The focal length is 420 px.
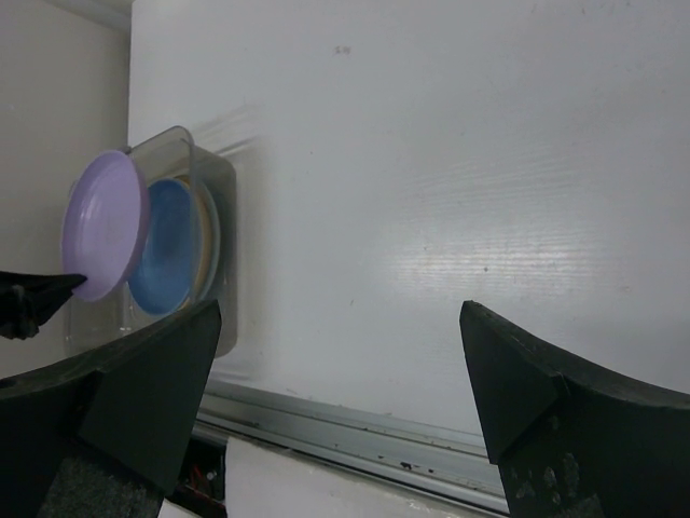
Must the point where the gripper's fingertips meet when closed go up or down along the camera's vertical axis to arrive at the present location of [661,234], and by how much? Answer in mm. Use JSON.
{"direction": "up", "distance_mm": 33}

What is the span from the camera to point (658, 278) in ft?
0.899

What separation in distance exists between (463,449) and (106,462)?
0.332m

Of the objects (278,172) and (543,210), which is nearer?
(543,210)

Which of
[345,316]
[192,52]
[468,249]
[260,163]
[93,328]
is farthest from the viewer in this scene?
[93,328]

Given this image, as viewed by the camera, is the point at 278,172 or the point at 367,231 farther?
the point at 278,172

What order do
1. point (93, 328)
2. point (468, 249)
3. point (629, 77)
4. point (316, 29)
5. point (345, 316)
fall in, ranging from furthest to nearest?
point (93, 328), point (316, 29), point (345, 316), point (468, 249), point (629, 77)

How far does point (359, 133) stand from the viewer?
1.445 ft

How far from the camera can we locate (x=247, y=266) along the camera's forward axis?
550 mm

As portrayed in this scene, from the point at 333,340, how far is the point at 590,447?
0.394 m

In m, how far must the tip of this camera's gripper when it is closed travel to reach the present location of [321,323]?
0.320

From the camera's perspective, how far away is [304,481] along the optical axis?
18.14 inches

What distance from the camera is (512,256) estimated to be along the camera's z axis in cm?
33.5

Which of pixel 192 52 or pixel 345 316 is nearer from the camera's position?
pixel 345 316

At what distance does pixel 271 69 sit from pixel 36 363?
64.7cm

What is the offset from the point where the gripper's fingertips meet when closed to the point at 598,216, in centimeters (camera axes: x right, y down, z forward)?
(17.9, -4.7, 14.8)

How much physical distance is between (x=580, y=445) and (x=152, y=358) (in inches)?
3.59

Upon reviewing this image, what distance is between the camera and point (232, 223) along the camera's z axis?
57.5cm

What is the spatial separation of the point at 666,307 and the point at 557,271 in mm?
70

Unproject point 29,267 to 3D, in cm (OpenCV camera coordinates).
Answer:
(-56.7, 1.9, 72.9)

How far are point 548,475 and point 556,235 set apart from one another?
0.871ft

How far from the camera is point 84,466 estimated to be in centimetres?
7.6

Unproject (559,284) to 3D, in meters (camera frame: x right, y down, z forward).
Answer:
(0.152, 0.021, 0.312)

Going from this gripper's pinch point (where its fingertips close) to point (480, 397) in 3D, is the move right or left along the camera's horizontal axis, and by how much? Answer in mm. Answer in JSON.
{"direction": "right", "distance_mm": 43}

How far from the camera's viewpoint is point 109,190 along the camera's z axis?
1.819ft

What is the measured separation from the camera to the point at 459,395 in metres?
0.359

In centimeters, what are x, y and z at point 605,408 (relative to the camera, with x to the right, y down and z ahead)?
(3.7, 2.3, 6.3)
